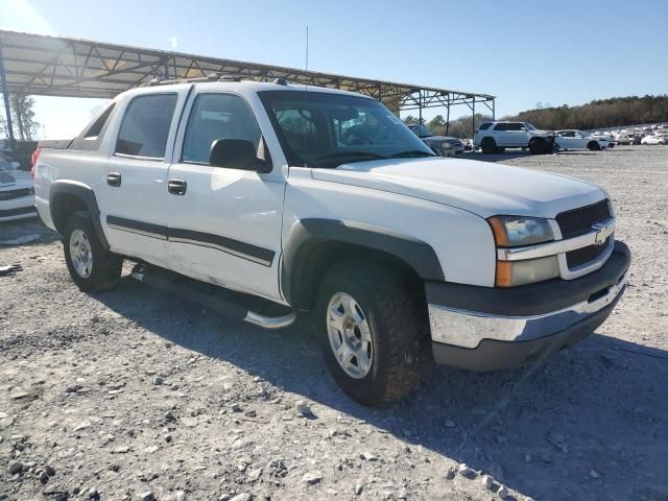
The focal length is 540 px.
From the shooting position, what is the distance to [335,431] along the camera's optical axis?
2.82m

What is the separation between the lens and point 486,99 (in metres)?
36.3

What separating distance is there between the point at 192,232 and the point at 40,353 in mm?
1411

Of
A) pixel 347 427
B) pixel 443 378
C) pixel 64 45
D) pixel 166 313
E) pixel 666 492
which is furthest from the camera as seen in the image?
pixel 64 45

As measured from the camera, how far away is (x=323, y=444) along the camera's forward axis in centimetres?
271

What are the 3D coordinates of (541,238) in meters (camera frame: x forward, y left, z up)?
(2.53, -0.98, 0.06)

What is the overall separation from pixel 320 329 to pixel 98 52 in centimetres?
1736

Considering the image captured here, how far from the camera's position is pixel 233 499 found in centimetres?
229

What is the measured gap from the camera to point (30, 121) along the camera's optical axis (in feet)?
157

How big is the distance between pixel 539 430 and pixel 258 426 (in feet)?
4.85

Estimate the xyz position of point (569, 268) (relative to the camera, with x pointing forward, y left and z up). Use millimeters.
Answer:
(2650, -1161, -90)

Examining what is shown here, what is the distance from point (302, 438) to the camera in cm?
275

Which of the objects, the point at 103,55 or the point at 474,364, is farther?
the point at 103,55

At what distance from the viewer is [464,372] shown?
137 inches

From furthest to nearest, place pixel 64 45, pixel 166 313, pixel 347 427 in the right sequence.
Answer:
pixel 64 45 → pixel 166 313 → pixel 347 427

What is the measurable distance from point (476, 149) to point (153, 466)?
105 ft

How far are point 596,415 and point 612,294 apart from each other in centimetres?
67

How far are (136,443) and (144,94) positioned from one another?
2929 mm

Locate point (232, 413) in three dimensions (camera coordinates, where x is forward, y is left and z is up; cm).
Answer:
(300, 57, -91)

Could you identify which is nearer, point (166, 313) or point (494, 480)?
point (494, 480)

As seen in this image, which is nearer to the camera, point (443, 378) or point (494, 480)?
point (494, 480)

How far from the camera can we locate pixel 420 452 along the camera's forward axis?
264cm

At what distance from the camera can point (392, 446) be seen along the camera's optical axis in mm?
2695
